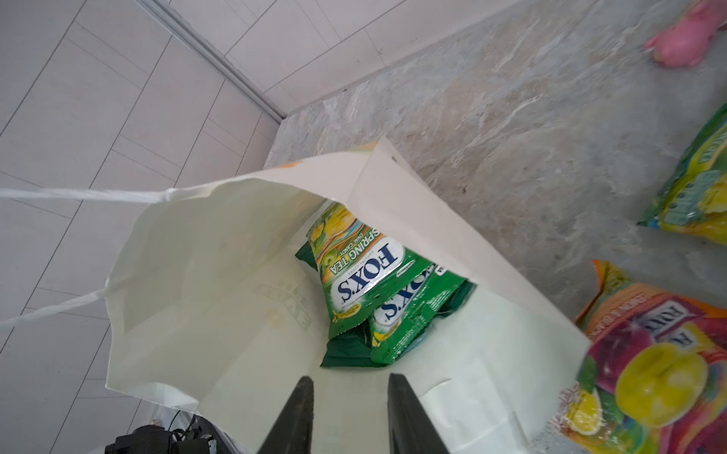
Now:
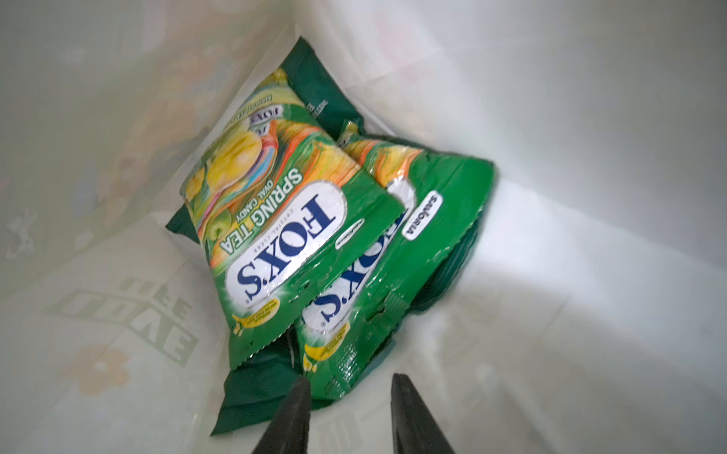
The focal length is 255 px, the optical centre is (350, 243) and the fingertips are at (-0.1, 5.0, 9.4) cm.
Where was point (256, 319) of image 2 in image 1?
[346, 314]
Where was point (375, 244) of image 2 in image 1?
[420, 276]
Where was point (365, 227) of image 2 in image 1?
[414, 265]
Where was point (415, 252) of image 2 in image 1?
[441, 283]
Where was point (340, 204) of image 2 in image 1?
[401, 250]
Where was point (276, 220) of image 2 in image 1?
[363, 256]
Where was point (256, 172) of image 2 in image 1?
[353, 227]
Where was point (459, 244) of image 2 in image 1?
[466, 281]
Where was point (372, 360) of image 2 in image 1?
[412, 343]
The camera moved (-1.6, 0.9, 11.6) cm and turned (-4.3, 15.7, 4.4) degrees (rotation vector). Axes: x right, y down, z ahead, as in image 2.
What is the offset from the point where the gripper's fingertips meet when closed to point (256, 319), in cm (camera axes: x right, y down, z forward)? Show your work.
In image 1: (346, 314)
Lens distortion: small
With the camera's turn undone = (346, 314) rotated by (4.3, -15.7, -4.4) degrees = (280, 299)
Parallax in x = 280 - 256 = 24 px
Pixels from centre = 280 - 350 = -70 px
Depth = (focal length * move right - pixels from centre * move ahead) / parallax = (255 * (-1.6) - (-70) * 11.6) / 24 = (-408 - (-812)) / 24 = 404 / 24 = 16.8 cm
Right of the camera ~ -6.2 cm
Down from the camera ~ 4.6 cm
Offset = (right, down, depth) - fingertips = (-6.2, 4.6, 16.8) - (-0.1, 5.0, 9.4) = (-6.1, -0.4, 7.4) cm
Would closing now pinch that exact spot? no
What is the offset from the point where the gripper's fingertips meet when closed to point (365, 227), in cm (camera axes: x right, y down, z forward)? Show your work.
In image 1: (414, 265)
Lens distortion: small
With the camera's turn undone = (414, 265) rotated by (4.3, -15.7, -4.4) degrees = (343, 243)
Parallax in x = 343 - 365 = -22 px
Pixels from centre = 343 - 350 = -7 px
Depth = (focal length * move right - pixels from centre * move ahead) / parallax = (255 * (-1.6) - (-7) * 11.6) / (-22) = (-408 - (-81.2)) / (-22) = -326.8 / (-22) = 14.9 cm
Right of the camera = (x - centre x) * depth / focal length = (365 - 350) * 14.9 / 255 = 0.9 cm
Down from the camera = (y - centre y) * depth / focal length = (227 - 243) * 14.9 / 255 = -0.9 cm
Offset = (right, down, depth) - fingertips = (0.9, -0.9, 14.9) - (-0.1, 5.0, 9.4) = (1.0, -5.9, 5.5) cm
Would closing now pinch that exact spot? no
